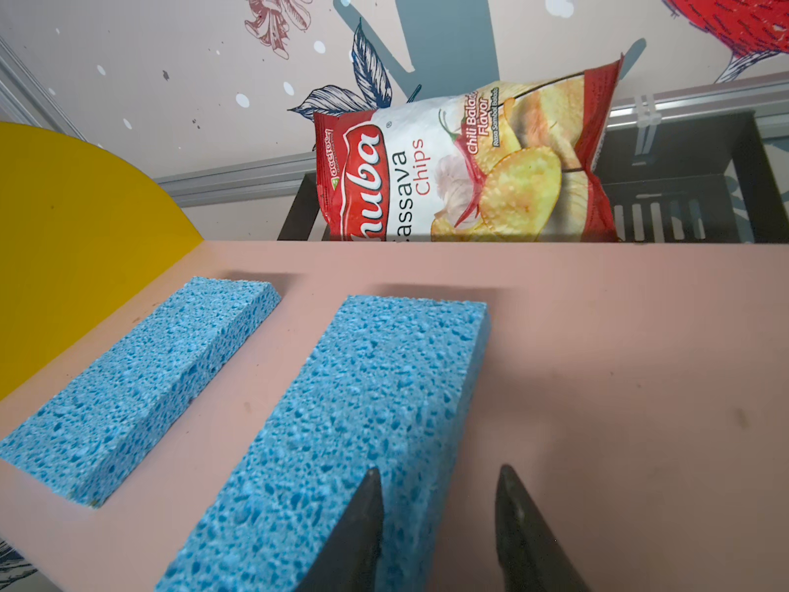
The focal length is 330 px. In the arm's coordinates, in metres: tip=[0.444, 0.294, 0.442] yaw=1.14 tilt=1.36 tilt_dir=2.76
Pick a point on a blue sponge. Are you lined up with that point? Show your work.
Blue sponge: at (81, 445)
Where the gripper would land, going straight down: (444, 498)
Error right in the picture ≈ -0.164 m
Error up in the picture ≈ 0.034 m
Picture right, in the arm's axes = (cos(yaw), sin(yaw)) = (cos(1.14), sin(1.14)) = (0.418, 0.909)
Picture up, in the arm's axes = (-sin(yaw), cos(yaw)) = (-0.909, 0.418)
Move = error right · picture right + error up · picture up = -0.164 · (0.418, 0.909) + 0.034 · (-0.909, 0.418) = (-0.099, -0.135) m
Target = tip + move = (0.444, 0.294) + (-0.099, -0.135) = (0.345, 0.159) m
Length of the move = √((-0.099)² + (-0.135)²) = 0.167 m
Lined up (within 0.02 m)? 0.167 ≥ 0.02, so no
